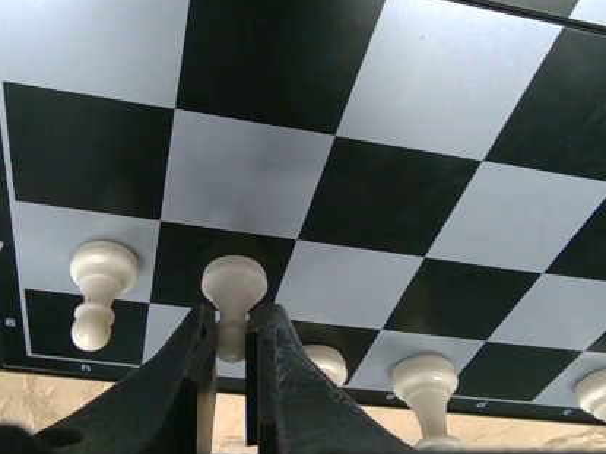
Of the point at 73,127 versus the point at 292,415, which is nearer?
the point at 292,415

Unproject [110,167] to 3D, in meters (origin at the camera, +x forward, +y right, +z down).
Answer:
(0.127, -0.040, -0.012)

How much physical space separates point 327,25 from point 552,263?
3.43 inches

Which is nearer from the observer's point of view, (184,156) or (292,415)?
(292,415)

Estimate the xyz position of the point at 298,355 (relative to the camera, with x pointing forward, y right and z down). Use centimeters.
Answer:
(10.8, -0.1, 2.2)

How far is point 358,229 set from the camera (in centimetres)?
14.4

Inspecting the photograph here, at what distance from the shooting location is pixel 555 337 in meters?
0.18

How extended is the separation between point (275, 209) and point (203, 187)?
1.7cm

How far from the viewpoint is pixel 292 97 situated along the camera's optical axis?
11.6 cm

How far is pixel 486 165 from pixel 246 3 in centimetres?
6.1

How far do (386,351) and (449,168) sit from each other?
71mm

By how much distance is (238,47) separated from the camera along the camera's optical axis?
108 mm

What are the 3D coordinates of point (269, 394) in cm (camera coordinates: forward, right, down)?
(9.1, -0.5, 2.4)

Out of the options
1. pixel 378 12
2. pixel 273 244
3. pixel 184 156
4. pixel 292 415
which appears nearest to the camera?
pixel 292 415

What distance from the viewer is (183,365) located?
0.333ft

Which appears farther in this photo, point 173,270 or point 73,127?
point 173,270

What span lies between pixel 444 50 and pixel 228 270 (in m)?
0.07

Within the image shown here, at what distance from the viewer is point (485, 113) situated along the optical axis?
0.12 metres

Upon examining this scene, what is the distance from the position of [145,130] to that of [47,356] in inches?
3.60

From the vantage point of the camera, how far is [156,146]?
12.4 centimetres

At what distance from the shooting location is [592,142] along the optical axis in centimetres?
12.8

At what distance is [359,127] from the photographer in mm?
122

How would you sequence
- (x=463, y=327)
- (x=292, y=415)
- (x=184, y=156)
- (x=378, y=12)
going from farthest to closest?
(x=463, y=327), (x=184, y=156), (x=378, y=12), (x=292, y=415)
